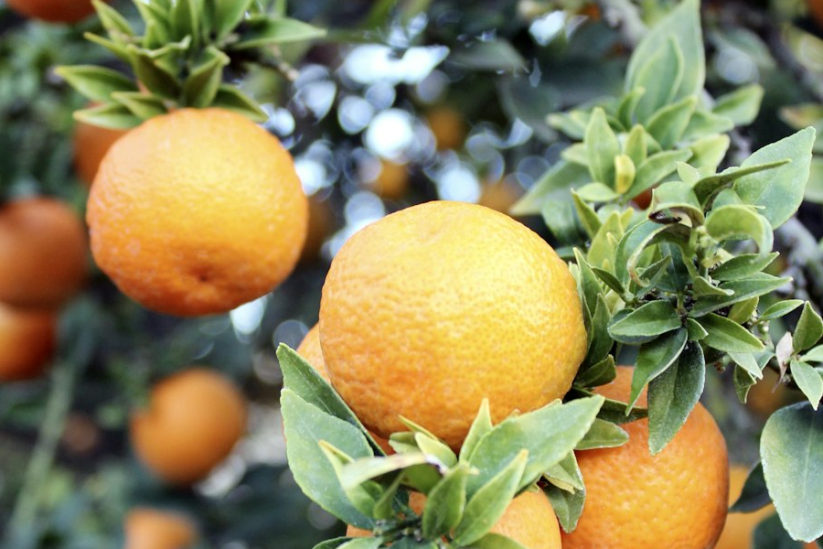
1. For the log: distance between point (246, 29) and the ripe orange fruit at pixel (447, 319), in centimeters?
19 centimeters
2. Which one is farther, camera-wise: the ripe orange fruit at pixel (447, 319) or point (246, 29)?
point (246, 29)
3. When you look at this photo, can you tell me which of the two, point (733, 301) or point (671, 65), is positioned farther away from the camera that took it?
point (671, 65)
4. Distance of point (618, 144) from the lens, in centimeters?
52 centimeters
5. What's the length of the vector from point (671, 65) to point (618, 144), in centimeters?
4 centimeters
